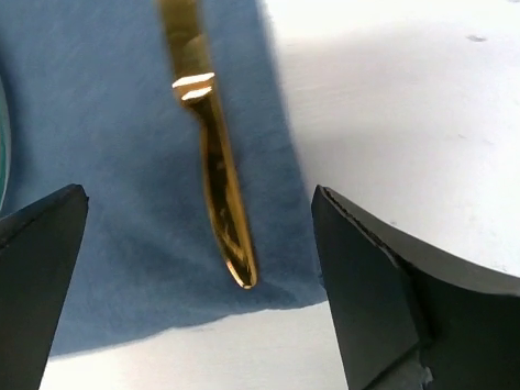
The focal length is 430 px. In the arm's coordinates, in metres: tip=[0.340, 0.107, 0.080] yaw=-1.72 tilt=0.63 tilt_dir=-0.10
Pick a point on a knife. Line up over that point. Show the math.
Knife: at (195, 88)
Where the gripper would land: (208, 149)
Offset right in the picture ≈ -0.007 m
Offset up in the picture ≈ 0.030 m
Picture right, in the arm's axes = (cos(yaw), sin(yaw)) = (cos(-1.72), sin(-1.72)) = (-0.149, -0.989)
Picture up, in the arm's axes = (-sin(yaw), cos(yaw)) = (0.989, -0.149)
Move = offset right * picture right + offset up * picture up = -0.007 * (-0.149, -0.989) + 0.030 * (0.989, -0.149) = (0.031, 0.002) m
Goal = tip + move = (0.340, 0.107) + (0.031, 0.002) = (0.371, 0.109) m
Length of the move = sqrt(0.031^2 + 0.002^2) = 0.031 m
Lined up to begin with (within 0.02 m)? 0.031 >= 0.02, so no
